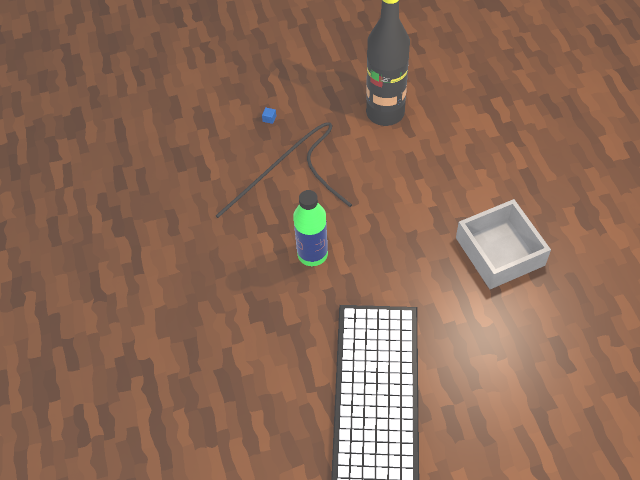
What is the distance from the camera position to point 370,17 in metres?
1.785

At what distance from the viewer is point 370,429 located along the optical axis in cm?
127.0

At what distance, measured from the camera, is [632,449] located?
4.111 ft

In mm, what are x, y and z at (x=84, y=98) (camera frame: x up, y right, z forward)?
(287, -478, 1686)

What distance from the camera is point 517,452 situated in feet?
4.123

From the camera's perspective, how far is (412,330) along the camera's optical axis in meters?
1.359

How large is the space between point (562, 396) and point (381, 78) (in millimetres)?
638

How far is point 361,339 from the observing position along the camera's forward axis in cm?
135.4

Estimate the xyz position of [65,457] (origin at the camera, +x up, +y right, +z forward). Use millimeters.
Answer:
(-335, -392, 1277)

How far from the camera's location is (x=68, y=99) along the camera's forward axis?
5.530 ft

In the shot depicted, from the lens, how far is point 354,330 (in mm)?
1363

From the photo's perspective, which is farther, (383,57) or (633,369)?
(383,57)

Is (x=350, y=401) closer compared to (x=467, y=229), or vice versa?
(x=350, y=401)

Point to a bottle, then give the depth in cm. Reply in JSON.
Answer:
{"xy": [310, 229], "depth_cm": 135.3}

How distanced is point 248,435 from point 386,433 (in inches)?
8.40

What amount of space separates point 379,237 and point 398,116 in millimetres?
272

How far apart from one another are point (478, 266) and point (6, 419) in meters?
0.811
